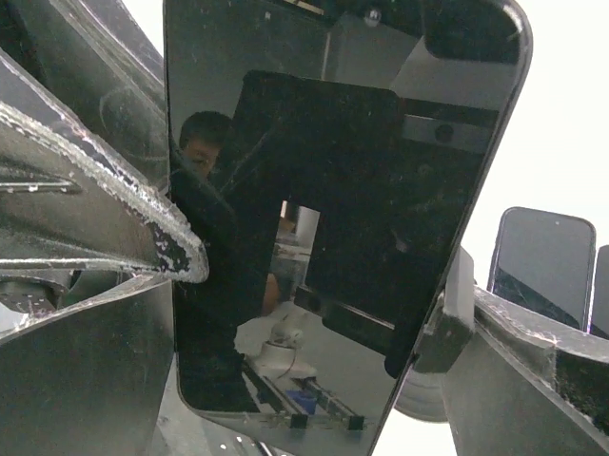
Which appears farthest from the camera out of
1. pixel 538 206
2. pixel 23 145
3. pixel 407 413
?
pixel 538 206

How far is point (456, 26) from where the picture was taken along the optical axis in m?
0.069

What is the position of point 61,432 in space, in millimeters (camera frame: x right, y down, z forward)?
(-44, 37, 74)

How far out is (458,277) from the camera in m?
0.103

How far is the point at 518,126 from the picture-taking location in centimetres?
40.7

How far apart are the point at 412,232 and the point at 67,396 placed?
0.246ft

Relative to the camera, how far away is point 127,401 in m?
0.100

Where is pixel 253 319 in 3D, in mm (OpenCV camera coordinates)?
(-14, 25, 114)

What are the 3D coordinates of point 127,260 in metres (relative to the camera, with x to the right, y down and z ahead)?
(-0.046, 0.008, 0.106)

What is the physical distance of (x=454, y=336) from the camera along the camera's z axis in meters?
0.099

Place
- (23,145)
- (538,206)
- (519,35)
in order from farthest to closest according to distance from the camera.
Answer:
(538,206) → (23,145) → (519,35)

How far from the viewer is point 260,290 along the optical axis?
0.354 ft

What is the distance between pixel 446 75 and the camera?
0.073m

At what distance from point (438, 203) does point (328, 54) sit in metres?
0.037

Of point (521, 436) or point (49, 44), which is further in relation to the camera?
point (49, 44)

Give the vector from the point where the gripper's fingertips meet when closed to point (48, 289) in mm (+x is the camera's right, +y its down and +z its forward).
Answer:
(-205, 32, 180)

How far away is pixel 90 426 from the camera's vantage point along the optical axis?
84mm

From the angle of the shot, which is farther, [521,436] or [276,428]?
[276,428]

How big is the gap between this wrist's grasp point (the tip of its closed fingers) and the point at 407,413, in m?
0.235

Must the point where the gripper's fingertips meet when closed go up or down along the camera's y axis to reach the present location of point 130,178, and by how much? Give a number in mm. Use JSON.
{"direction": "up", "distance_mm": 29}

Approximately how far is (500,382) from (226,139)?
0.262 feet

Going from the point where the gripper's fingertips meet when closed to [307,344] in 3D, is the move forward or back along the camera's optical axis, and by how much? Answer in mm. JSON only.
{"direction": "back", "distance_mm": 36}

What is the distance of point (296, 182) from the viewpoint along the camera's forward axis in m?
0.091

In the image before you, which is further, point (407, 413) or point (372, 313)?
point (407, 413)

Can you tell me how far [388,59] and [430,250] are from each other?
41 mm

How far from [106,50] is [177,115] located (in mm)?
42
